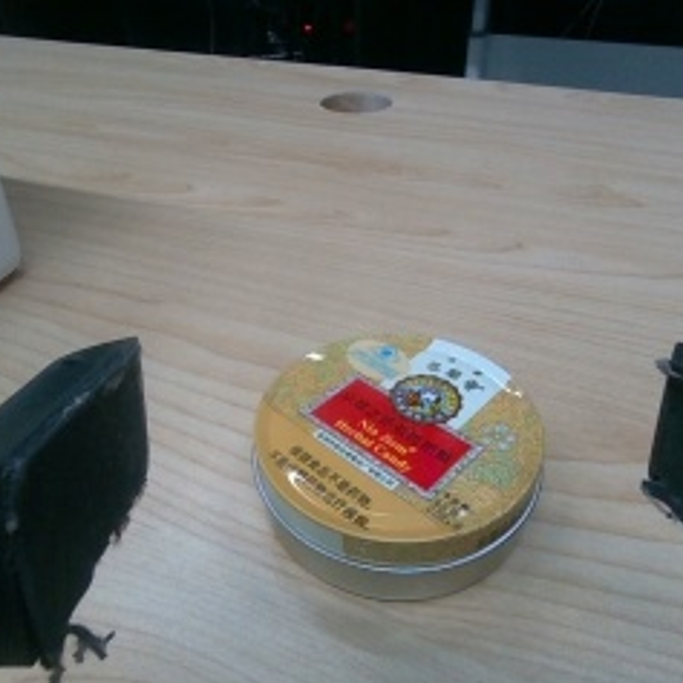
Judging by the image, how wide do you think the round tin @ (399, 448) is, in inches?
2.6
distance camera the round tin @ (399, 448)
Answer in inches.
5.8
